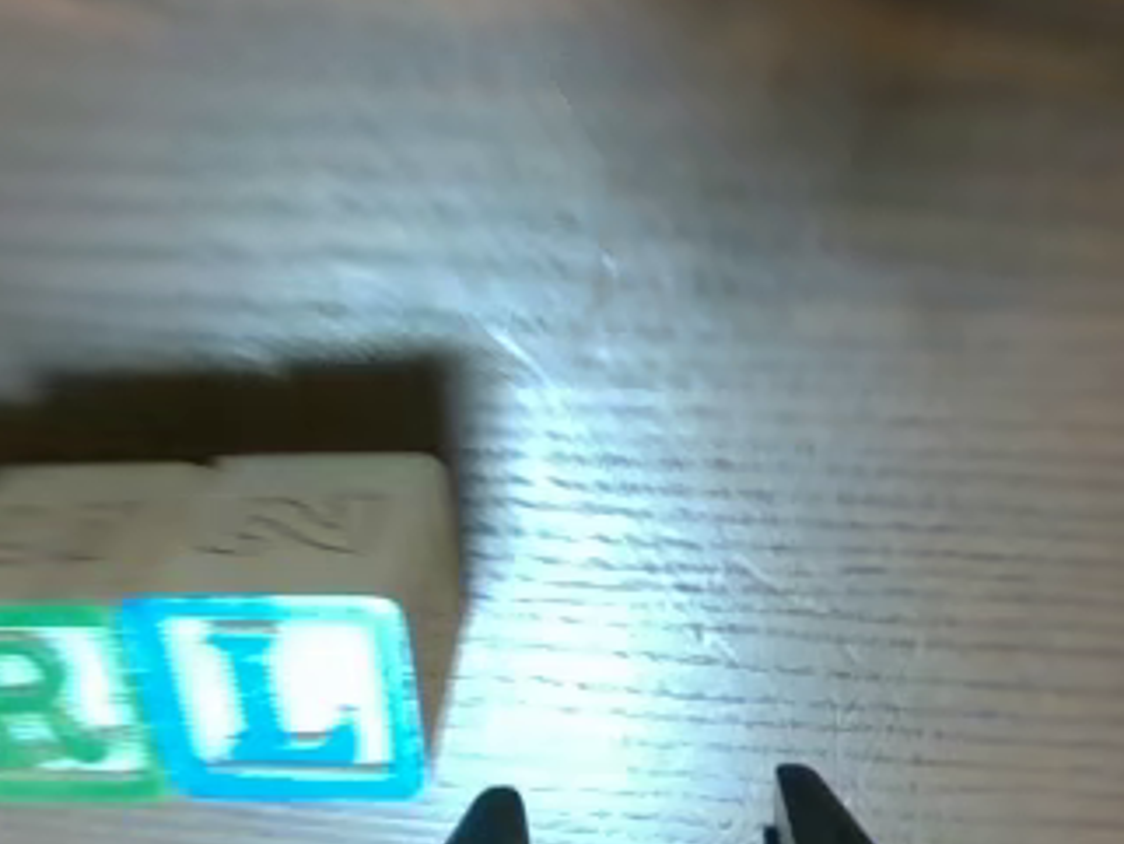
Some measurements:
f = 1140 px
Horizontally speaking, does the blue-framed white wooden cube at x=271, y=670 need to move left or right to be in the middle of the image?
right
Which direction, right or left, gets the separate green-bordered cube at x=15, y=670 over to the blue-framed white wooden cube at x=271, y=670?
right
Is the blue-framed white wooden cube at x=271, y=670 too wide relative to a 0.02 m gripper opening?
yep
